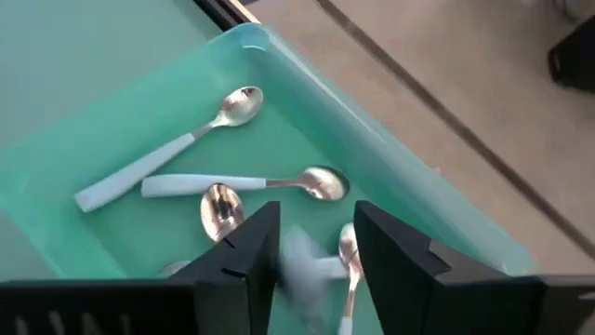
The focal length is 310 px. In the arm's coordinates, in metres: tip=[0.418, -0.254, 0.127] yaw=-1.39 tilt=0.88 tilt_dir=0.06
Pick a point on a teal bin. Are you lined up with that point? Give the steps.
Teal bin: at (307, 69)
Where the gripper would land if it went straight down: (287, 278)
Error right in the image ≈ 0.004 m
Error up in the image ≈ 0.133 m
Image right, in the arm's axes = (cos(yaw), sin(yaw)) = (cos(-1.39), sin(-1.39)) = (0.180, -0.984)
Image up, in the arm's axes = (-sin(yaw), cos(yaw)) = (0.984, 0.180)
Move = error right · image right + error up · image up = 0.004 · (0.180, -0.984) + 0.133 · (0.984, 0.180) = (0.132, 0.020) m
New position = tip + move = (0.418, -0.254) + (0.132, 0.020) = (0.550, -0.234) m
Distance to move = √(0.132² + 0.020²) = 0.134 m
Lined up (within 0.02 m)? 0.134 ≥ 0.02, so no
